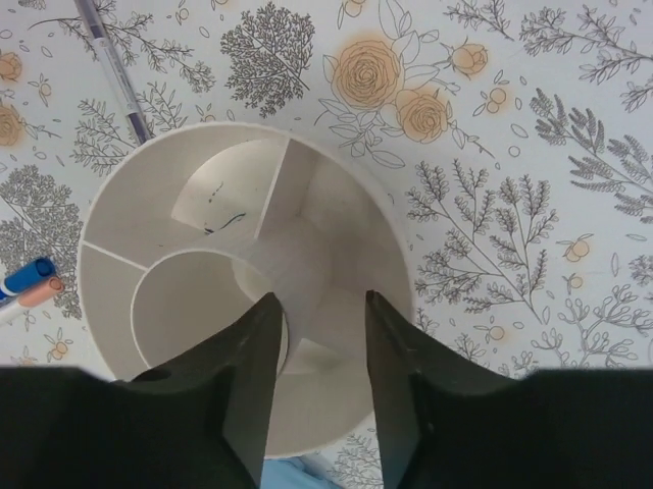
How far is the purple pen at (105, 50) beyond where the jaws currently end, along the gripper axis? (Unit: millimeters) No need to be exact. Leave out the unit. 175
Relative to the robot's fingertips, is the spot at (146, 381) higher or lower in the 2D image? lower
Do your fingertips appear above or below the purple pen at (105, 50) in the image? below
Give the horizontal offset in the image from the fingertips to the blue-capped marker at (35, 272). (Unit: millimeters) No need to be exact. left by 203
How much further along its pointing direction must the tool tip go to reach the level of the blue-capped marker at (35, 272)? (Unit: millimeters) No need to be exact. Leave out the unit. 84
